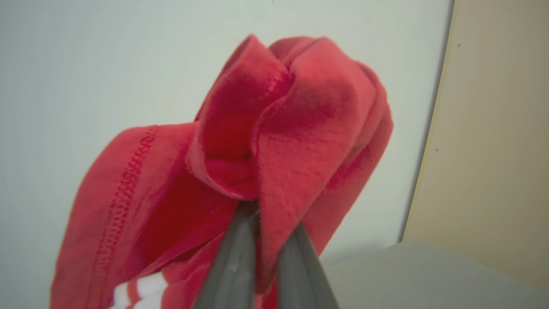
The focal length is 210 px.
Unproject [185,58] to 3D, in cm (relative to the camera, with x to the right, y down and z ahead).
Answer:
(-14.8, -18.7, 34.4)

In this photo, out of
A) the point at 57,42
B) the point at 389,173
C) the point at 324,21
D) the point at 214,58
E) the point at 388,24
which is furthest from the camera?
the point at 389,173

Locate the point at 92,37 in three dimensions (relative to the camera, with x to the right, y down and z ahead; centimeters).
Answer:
(-25.3, -18.5, 27.8)

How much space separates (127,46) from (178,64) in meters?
0.07

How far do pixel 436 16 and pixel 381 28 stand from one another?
269 mm

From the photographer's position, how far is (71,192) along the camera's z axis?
308 mm

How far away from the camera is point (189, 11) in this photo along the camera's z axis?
329 millimetres

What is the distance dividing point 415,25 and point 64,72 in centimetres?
82.4

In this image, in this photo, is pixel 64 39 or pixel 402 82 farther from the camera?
pixel 402 82

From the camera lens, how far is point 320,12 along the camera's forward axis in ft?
1.43

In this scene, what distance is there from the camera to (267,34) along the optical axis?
393 millimetres

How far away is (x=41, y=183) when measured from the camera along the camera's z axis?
0.29 metres

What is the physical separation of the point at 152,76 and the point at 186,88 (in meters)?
0.05

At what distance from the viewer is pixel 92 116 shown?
30.1 centimetres

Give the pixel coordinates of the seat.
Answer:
(428, 274)

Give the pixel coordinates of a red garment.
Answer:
(279, 129)

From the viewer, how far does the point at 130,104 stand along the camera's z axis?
0.32 metres

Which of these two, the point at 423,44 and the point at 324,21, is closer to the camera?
the point at 324,21

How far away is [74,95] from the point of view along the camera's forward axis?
284mm
